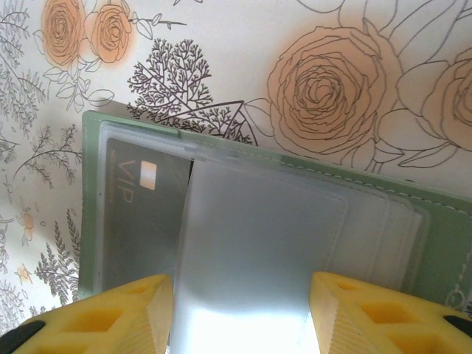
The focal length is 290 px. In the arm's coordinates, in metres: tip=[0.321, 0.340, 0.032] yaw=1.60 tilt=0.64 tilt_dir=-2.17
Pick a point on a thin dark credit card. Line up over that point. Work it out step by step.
Thin dark credit card: pixel (146, 184)
Going straight down, the gripper lands at: (251, 278)
Offset right in the picture ≈ -0.047 m
Offset up in the picture ≈ 0.031 m
Picture right, in the arm's axes = (cos(yaw), sin(yaw)) = (cos(1.60), sin(1.60)) = (-0.029, 1.000)
Picture up, in the arm's axes = (-sin(yaw), cos(yaw)) = (-1.000, -0.029)
Move = offset right × picture right + offset up × picture up = -0.047 × (-0.029, 1.000) + 0.031 × (-1.000, -0.029) = (-0.030, -0.048) m
Target = tip + move = (0.321, 0.340) + (-0.030, -0.048) = (0.291, 0.292) m
Distance to move = √((-0.030)² + (-0.048)²) = 0.057 m
Lined up already (within 0.02 m)? 0.057 ≥ 0.02, so no
